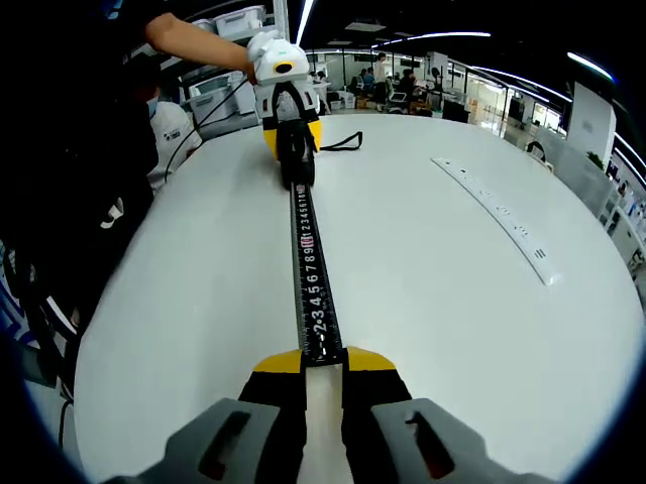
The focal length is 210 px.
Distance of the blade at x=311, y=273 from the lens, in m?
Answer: 0.16 m
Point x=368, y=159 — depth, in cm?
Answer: 33 cm
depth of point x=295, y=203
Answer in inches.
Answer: 9 in
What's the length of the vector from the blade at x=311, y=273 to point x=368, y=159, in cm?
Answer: 26 cm
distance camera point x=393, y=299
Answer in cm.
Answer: 15 cm
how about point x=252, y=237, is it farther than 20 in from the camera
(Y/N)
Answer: N
